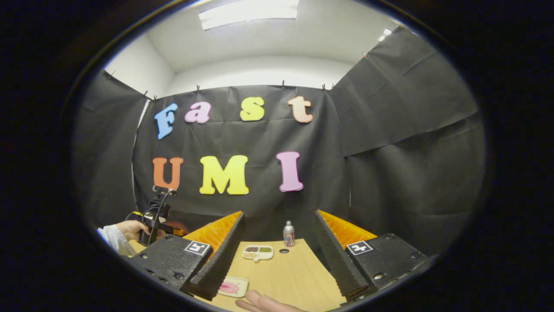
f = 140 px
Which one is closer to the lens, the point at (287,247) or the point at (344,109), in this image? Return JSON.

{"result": "point at (287,247)"}

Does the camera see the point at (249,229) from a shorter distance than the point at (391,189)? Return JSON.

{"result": false}

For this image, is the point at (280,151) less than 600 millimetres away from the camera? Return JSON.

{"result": false}

